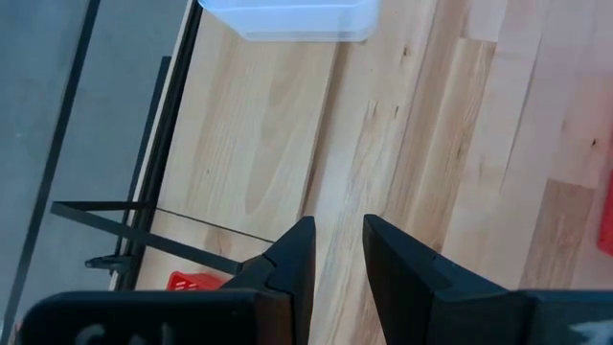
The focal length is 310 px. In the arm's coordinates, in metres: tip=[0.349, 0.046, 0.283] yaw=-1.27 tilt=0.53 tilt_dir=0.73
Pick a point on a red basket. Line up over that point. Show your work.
Red basket: at (184, 282)
Spot straight below the gripper: (373, 219)
Offset right in the picture ≈ -0.241 m
Offset up in the picture ≈ -0.080 m
Picture right, in the arm's axes = (cos(yaw), sin(yaw)) = (cos(-1.27), sin(-1.27)) = (0.296, -0.955)
Picture up, in the arm's axes = (-sin(yaw), cos(yaw)) = (0.955, 0.296)
Move = offset right · picture right + offset up · picture up = -0.241 · (0.296, -0.955) + (-0.080) · (0.955, 0.296) = (-0.148, 0.206) m
Goal = tip + move = (0.349, 0.046) + (-0.148, 0.206) = (0.201, 0.252) m
Distance to move = √((-0.148)² + 0.206²) = 0.254 m
Already lined up (within 0.02 m)? 0.254 ≥ 0.02, so no
